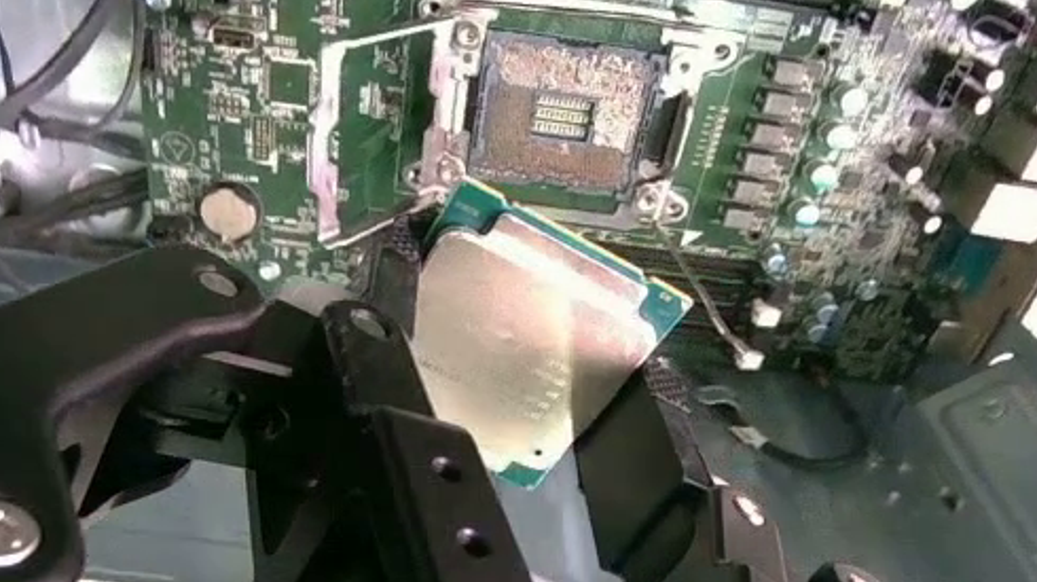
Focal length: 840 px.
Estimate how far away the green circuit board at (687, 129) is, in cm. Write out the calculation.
True size ≈ 28.7 cm
Edge pixels: (147, 129), (989, 129)
Apparent size = 989 - 147 = 842 px
Depth = focal length * true size / apparent size = 840 * 28.7 / 842 = 28.6 cm
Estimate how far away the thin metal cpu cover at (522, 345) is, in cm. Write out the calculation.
True size ≈ 4.2 cm
Edge pixels: (419, 286), (612, 397)
Apparent size = sqrt((612 - 419)^2 + (397 - 286)^2) = 223 px
Depth = focal length * true size / apparent size = 840 * 4.2 / 223 = 15.8 cm
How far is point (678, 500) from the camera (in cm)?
13.1
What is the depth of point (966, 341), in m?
0.302
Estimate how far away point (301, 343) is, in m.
0.116
